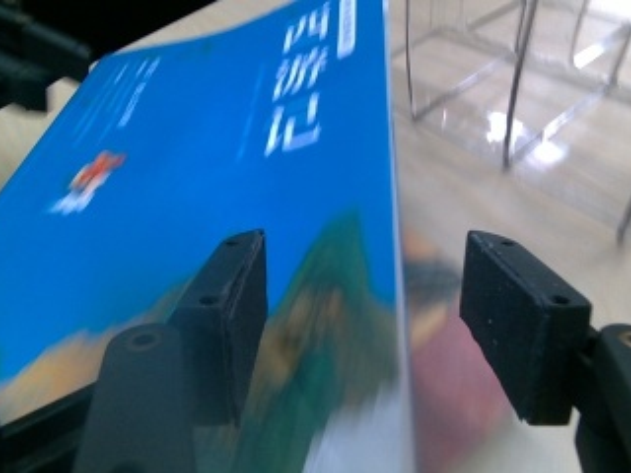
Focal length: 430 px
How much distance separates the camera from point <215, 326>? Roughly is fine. 0.07m
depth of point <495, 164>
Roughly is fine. 0.27m
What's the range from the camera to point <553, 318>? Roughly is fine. 0.07m
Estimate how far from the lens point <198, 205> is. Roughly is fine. 0.16m
